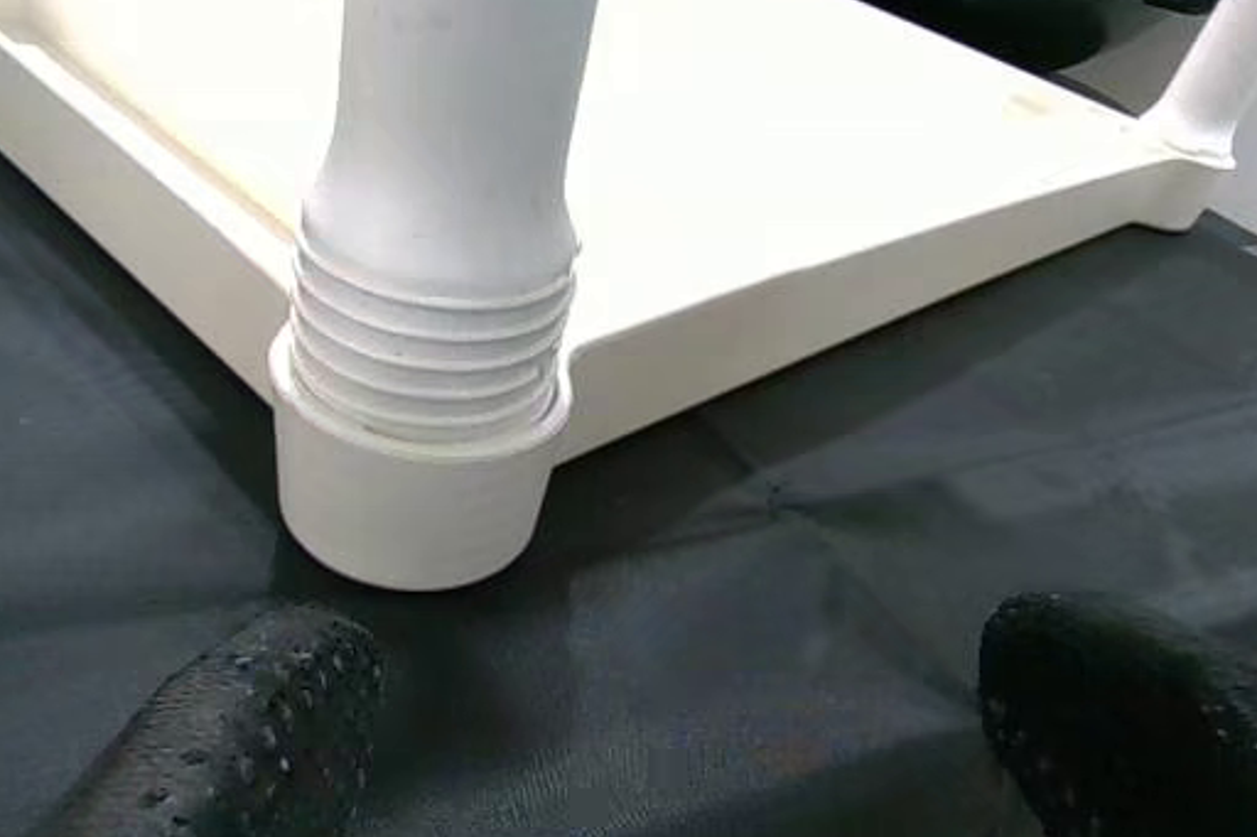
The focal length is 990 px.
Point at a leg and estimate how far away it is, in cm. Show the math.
Pixel: (440, 332)
Edges: (295, 261), (574, 282)
Size in the image = sqrt((574 - 295)^2 + (282 - 261)^2) = 280 px
Physical size: about 4.6 cm
Depth = focal length * physical size / size in the image = 990 * 4.6 / 280 = 16.3 cm
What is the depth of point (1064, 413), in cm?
31.6
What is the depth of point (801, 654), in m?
0.205
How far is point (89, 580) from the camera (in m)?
0.183
